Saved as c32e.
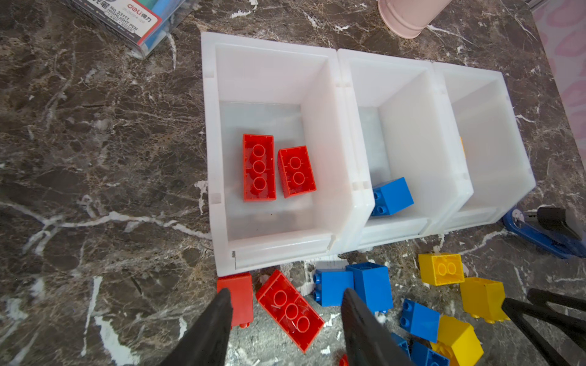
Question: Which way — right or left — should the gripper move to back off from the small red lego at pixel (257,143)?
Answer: right

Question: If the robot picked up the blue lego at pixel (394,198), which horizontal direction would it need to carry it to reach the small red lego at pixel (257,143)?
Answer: left

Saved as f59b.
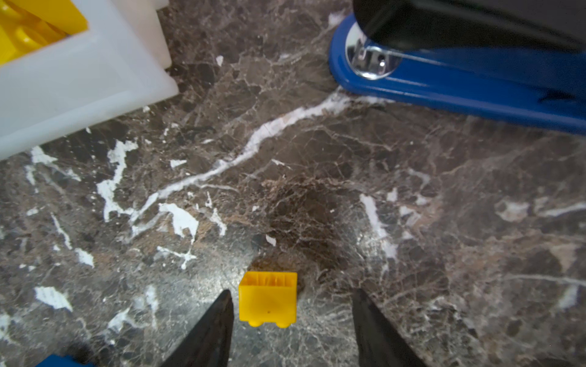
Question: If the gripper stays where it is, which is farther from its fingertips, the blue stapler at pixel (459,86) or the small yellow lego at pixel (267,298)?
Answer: blue stapler

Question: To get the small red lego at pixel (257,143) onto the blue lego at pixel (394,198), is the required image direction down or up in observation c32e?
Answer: down

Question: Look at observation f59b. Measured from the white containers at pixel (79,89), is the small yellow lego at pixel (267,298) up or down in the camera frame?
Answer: down

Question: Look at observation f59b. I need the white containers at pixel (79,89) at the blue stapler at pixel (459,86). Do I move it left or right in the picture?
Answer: right

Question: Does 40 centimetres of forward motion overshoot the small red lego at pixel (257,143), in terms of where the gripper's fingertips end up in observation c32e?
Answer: Yes

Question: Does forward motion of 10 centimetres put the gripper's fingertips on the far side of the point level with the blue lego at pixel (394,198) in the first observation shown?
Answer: No

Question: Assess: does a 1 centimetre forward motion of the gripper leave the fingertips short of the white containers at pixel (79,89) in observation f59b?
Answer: Yes

